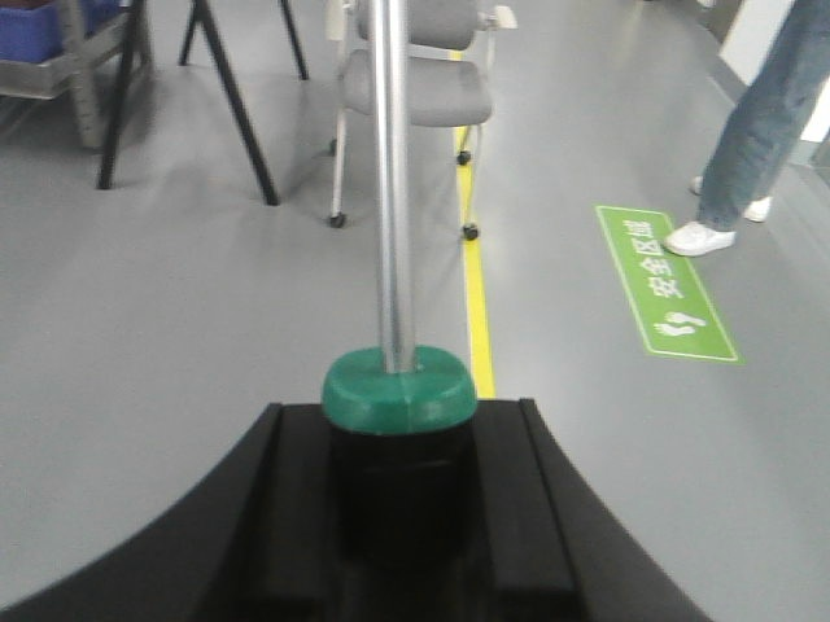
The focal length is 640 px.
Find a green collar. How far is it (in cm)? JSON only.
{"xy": [398, 389], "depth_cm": 10.3}
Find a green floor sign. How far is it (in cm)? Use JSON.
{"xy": [667, 279], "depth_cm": 207.6}
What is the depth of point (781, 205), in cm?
254.7
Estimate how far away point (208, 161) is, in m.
2.268
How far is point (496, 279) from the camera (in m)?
1.966
